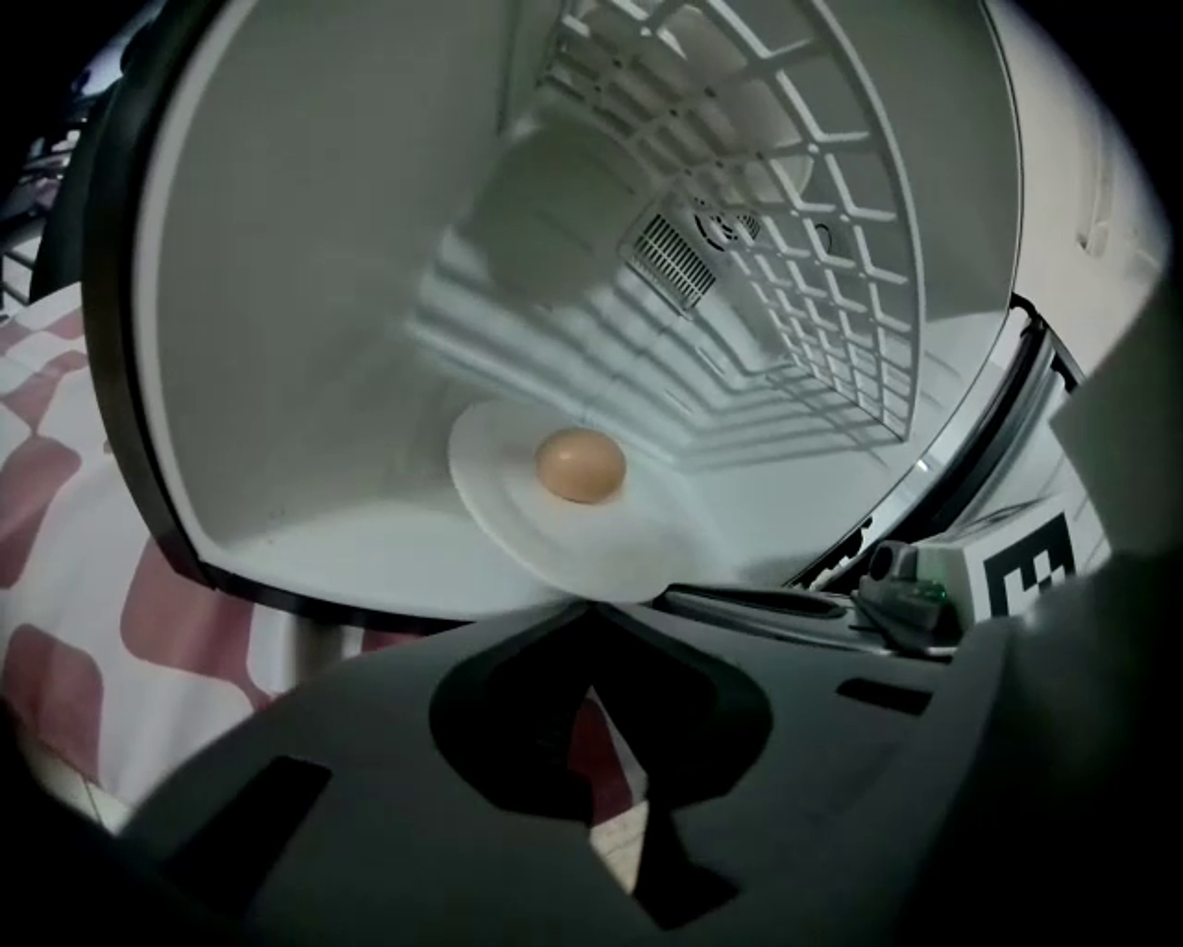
<question>What's the actual width across the brown egg at (581, 465), in cm? Round it.</question>
<answer>5 cm</answer>
